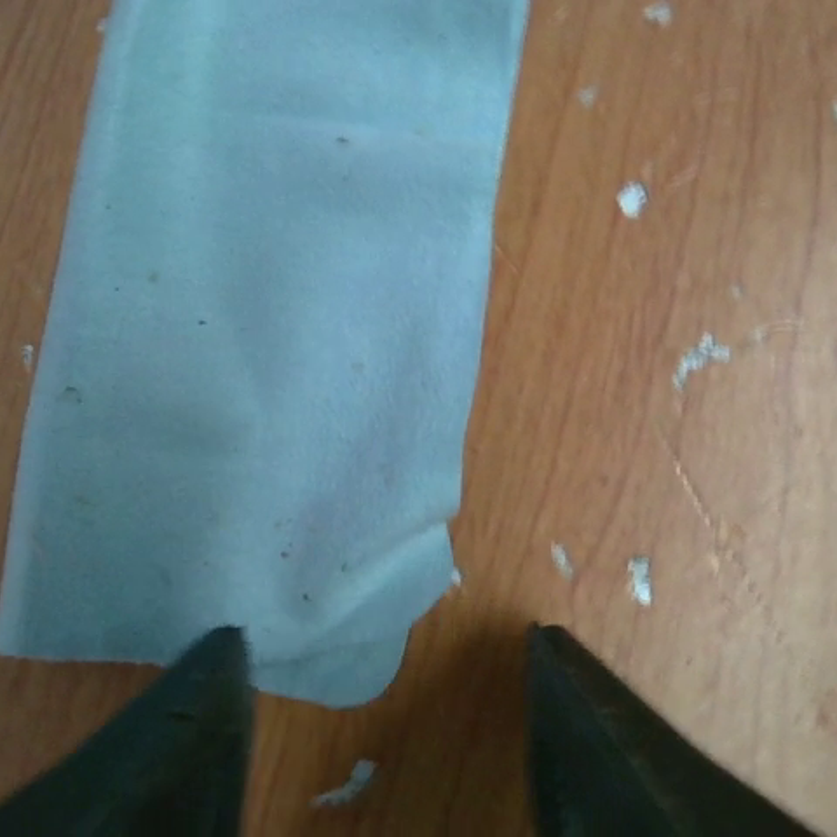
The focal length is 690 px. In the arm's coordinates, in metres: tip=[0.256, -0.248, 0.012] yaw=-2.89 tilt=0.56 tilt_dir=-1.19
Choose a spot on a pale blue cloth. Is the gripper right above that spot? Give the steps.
Pale blue cloth: at (257, 374)
Going straight down, the gripper lands at: (389, 662)
Gap right in the picture: about -0.020 m
Gap up in the picture: about 0.042 m
Picture right, in the arm's axes = (cos(yaw), sin(yaw)) = (cos(-2.89), sin(-2.89)) = (-0.969, -0.249)
Picture up, in the arm's axes = (-sin(yaw), cos(yaw)) = (0.249, -0.969)
Move = gap right * picture right + gap up * picture up = -0.020 * (-0.969, -0.249) + 0.042 * (0.249, -0.969) = (0.030, -0.036) m
Target = tip + move = (0.256, -0.248) + (0.030, -0.036) = (0.286, -0.284) m
Length of the move = sqrt(0.030^2 + (-0.036)^2) = 0.047 m
Lined up (within 0.02 m)? 0.047 >= 0.02, so no
